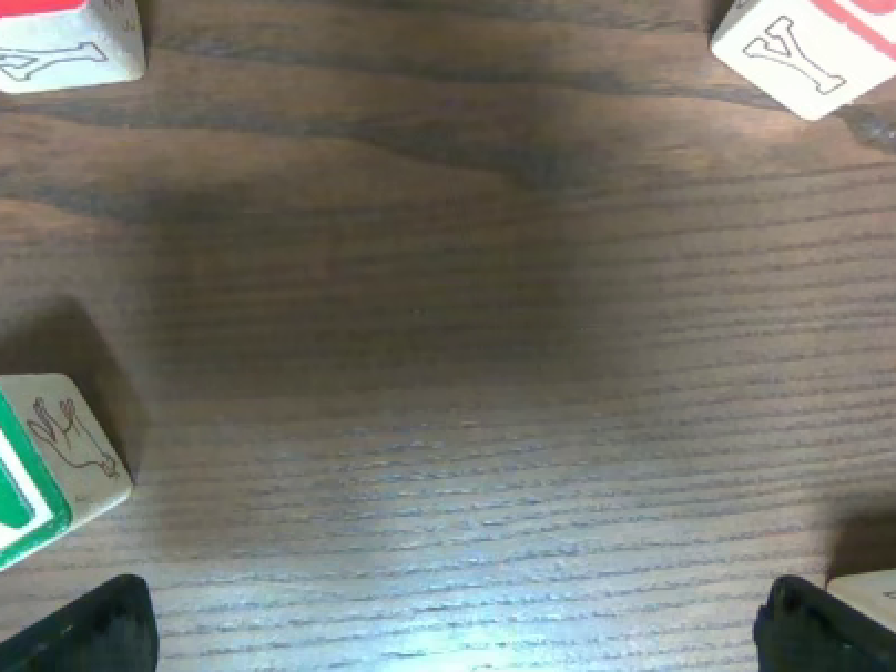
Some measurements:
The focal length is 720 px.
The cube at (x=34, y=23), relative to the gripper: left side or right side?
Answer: Left
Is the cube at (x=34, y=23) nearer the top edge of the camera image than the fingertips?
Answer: Yes
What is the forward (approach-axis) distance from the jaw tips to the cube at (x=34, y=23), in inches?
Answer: 2.5 inches
